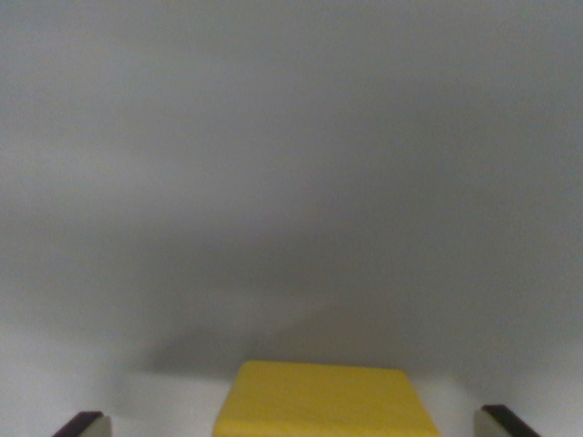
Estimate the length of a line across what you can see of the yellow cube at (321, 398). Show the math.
Real size ≈ 4.3 cm
Endpoints: (226, 398), (419, 398)
Apparent size = 419 - 226 = 193 px
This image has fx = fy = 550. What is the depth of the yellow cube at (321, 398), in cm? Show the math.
Depth = focal length × real size / apparent size = 550 × 4.3 / 193 = 12.3 cm
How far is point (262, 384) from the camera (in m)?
0.129
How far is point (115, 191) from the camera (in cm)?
14.5
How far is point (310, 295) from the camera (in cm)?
14.6
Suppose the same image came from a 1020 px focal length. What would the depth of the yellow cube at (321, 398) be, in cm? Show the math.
Depth = focal length × real size / apparent size = 1020 × 4.3 / 193 = 22.7 cm
